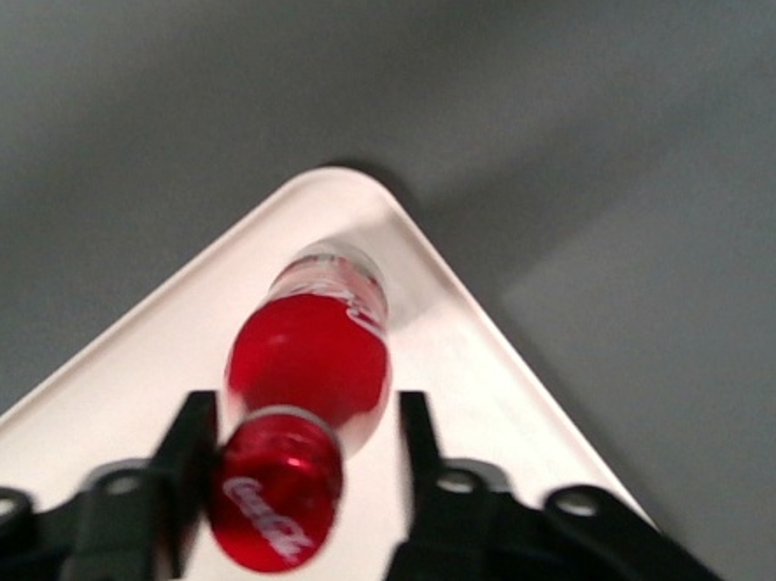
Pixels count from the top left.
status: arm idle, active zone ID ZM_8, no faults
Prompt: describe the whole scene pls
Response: The wrist camera looks down at a pale, round-cornered tray on a plain grey surface. A bottle with a red cap and red label is on the tray, and two black gripper fingers reach in from the bottom edge. Soft shadows fall across the grey background.

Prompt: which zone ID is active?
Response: ZM_8

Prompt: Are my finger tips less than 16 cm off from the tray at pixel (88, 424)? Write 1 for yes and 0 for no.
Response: 0

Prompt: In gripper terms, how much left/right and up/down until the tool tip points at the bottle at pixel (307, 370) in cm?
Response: Right 0.2 cm, up 0.9 cm.

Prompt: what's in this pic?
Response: A small red Coca-Cola bottle on a pale tray, with black gripper fingers on either side of its cap.

